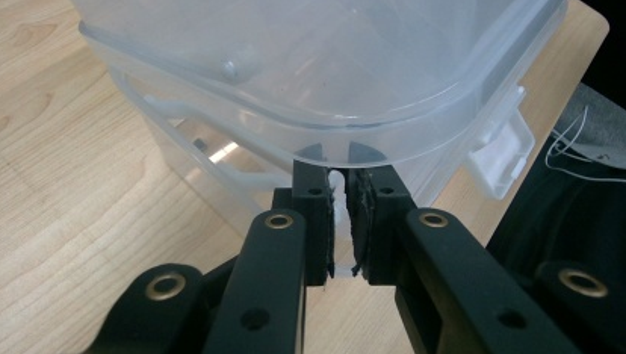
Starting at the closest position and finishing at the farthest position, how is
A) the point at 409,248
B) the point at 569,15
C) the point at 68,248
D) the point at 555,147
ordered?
the point at 409,248 < the point at 68,248 < the point at 555,147 < the point at 569,15

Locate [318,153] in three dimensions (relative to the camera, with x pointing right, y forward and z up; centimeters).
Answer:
(0.2, 9.8, 0.7)

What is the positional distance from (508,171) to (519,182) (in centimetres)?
10.3

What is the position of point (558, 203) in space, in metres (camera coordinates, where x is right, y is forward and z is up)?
(0.241, 0.320, -0.026)

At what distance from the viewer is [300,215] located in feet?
0.255

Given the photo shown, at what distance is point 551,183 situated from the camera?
1.127ft

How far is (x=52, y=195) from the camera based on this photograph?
0.234 m

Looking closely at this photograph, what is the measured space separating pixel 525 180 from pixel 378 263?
1.105 ft

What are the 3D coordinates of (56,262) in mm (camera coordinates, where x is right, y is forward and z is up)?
(-173, 218, -58)

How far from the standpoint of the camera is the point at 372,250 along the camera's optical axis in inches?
3.23

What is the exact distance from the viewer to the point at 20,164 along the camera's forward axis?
23.9 centimetres

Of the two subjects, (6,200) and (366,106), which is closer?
(366,106)

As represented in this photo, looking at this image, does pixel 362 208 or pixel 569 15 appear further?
pixel 569 15

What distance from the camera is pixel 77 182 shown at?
0.242m

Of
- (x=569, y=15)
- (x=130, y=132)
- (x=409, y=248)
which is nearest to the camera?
(x=409, y=248)

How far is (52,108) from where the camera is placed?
260 millimetres

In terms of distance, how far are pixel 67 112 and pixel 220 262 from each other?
176 millimetres

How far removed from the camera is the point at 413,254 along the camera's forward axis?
68 millimetres

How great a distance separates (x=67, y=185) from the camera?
0.785 ft

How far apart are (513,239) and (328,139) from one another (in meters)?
0.287

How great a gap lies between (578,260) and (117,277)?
35.2 centimetres

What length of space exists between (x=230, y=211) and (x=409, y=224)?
0.619 feet

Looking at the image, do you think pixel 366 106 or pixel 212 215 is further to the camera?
pixel 212 215
